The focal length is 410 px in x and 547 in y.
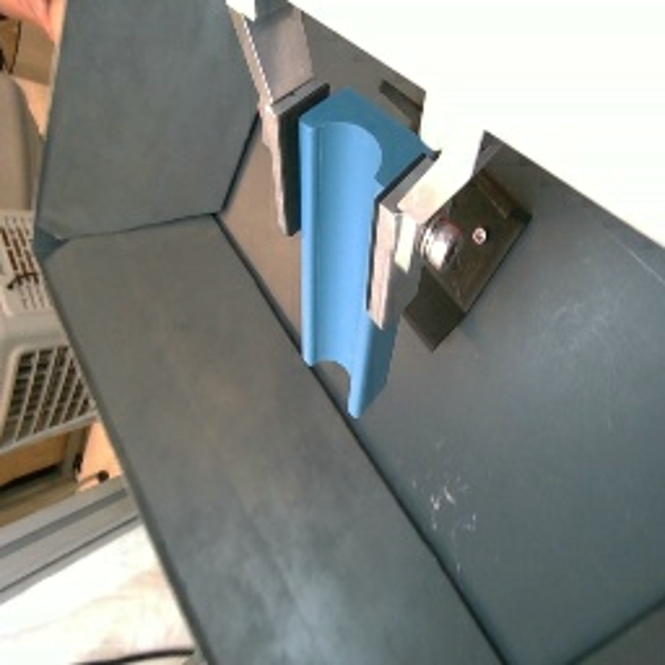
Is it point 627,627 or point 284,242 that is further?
point 284,242

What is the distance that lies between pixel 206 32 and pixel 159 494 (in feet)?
1.20

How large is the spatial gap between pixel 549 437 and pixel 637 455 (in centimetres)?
5.6

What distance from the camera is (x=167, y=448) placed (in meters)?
0.43

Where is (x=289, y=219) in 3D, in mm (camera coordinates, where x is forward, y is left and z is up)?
(150, 13, 31)

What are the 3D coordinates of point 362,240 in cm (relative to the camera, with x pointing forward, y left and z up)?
(14.9, -1.4, 2.5)

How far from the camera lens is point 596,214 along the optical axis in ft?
0.95

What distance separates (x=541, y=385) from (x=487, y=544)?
0.12 m

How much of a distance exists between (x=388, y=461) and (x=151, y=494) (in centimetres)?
24.3

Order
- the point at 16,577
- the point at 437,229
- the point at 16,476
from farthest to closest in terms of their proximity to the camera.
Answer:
1. the point at 16,476
2. the point at 16,577
3. the point at 437,229

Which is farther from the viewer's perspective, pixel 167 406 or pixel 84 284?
pixel 84 284

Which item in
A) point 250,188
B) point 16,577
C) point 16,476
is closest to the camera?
point 16,577

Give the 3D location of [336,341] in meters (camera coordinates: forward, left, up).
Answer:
(0.186, -0.005, -0.003)

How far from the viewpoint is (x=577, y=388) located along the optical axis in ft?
1.00

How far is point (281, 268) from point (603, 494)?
1.124 feet

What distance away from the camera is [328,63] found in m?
0.41

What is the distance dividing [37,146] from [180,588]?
189.1 centimetres

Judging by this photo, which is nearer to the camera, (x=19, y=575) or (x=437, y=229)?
(x=437, y=229)

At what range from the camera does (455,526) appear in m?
0.37

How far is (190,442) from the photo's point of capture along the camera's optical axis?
42.7 cm

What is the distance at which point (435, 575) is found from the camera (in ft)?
1.23

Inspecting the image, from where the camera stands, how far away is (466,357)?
35.4 cm

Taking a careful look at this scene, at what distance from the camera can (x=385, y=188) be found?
113 millimetres
